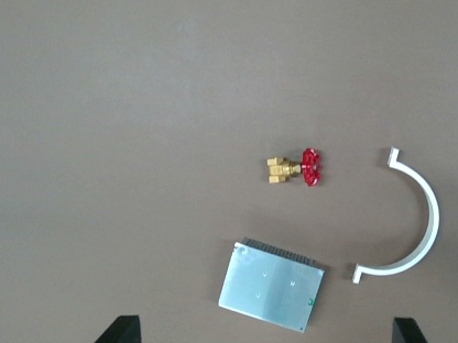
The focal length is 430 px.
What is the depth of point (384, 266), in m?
0.61
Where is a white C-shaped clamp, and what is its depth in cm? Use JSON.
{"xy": [407, 262], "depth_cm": 59.4}
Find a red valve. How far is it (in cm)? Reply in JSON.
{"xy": [309, 157], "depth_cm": 56.9}
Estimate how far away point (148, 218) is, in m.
0.64
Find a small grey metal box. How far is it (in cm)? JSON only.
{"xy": [271, 285], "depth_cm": 59.9}
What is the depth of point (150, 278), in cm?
65.2
